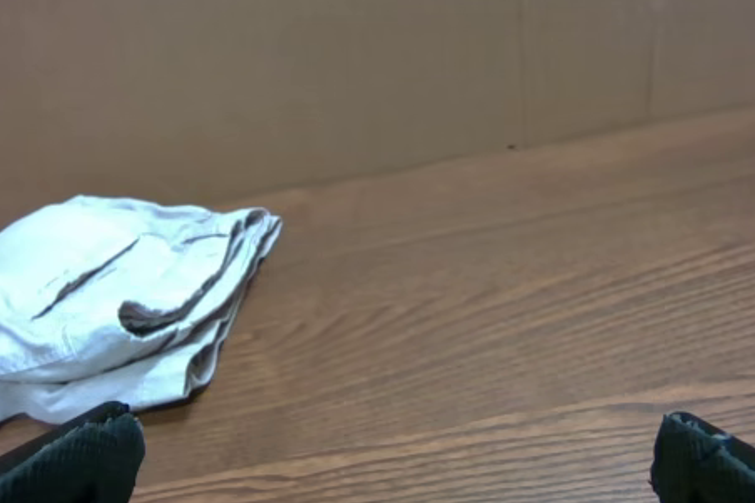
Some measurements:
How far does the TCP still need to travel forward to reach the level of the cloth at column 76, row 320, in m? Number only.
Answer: 0.198
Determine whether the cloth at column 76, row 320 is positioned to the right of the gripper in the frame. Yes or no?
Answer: No.
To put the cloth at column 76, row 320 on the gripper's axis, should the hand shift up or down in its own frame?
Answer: down
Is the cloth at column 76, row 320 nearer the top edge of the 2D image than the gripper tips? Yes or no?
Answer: Yes.
